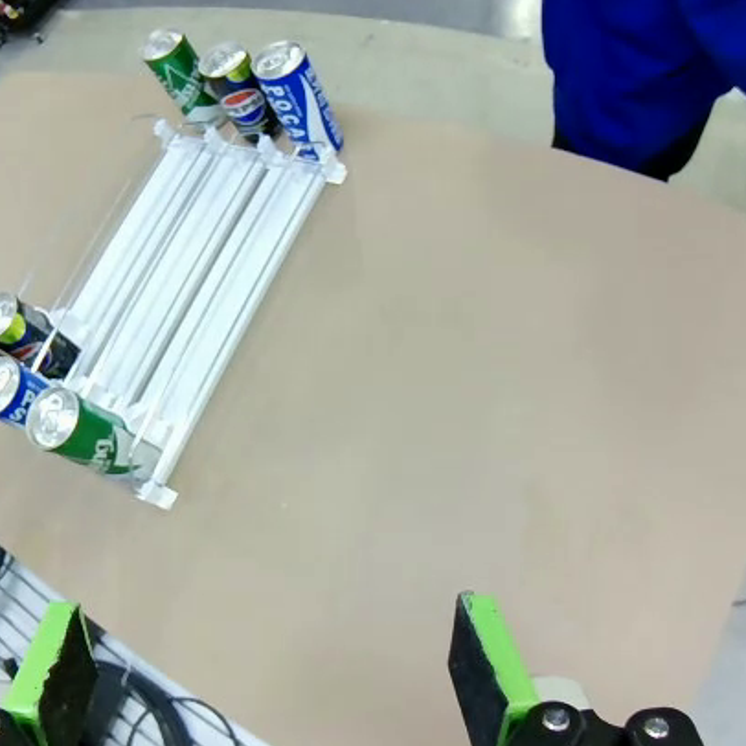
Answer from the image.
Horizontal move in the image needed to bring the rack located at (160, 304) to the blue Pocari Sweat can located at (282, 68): right.
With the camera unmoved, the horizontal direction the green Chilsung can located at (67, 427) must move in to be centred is right.
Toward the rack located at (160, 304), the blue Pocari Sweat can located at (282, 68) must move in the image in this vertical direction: down.
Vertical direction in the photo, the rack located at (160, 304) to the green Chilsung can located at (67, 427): down.
